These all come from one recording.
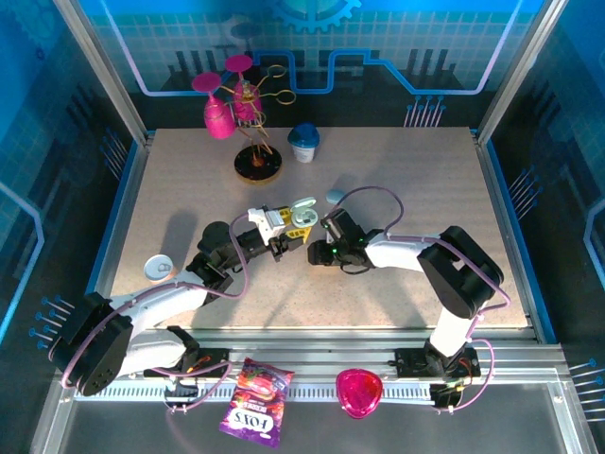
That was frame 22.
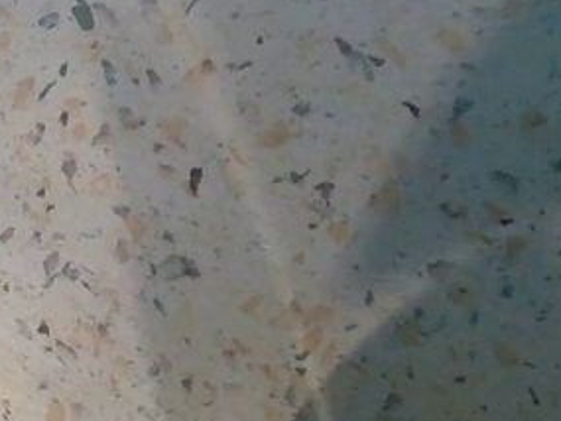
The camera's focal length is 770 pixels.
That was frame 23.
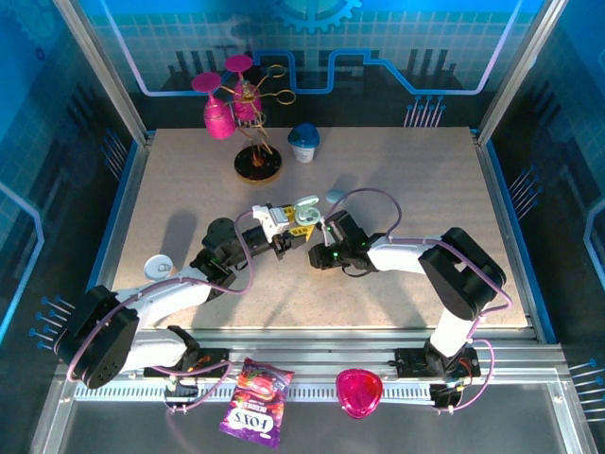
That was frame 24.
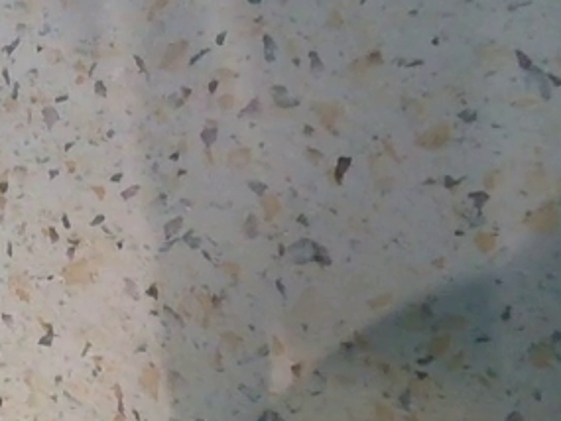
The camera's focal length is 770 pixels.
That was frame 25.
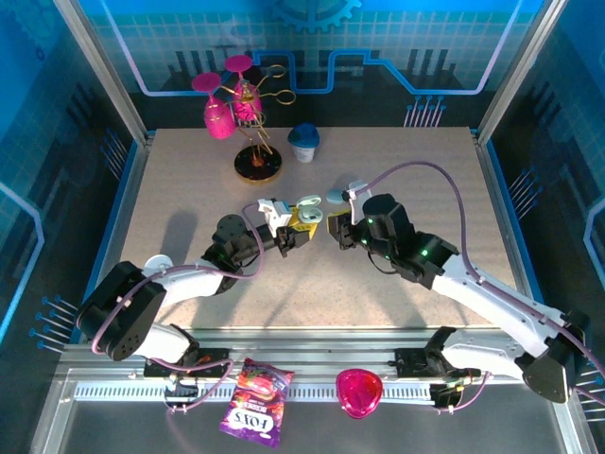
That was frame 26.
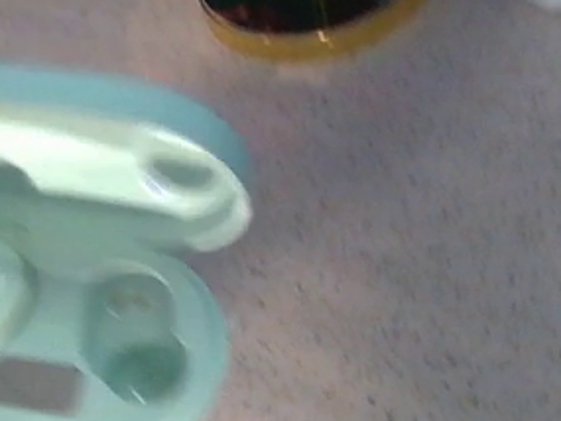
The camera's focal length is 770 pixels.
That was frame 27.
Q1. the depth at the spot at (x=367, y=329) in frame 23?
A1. about 9.5 cm

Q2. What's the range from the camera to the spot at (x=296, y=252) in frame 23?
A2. about 9.8 cm

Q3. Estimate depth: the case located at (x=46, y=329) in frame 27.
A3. about 12.6 cm

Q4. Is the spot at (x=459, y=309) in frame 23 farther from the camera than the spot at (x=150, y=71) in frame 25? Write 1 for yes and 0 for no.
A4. 0

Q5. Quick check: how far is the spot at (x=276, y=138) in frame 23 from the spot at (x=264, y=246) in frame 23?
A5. about 1.4 cm

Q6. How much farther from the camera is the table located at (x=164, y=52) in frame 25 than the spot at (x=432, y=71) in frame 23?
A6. 2.2 cm

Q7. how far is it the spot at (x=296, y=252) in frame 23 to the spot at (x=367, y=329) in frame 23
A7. about 1.3 cm

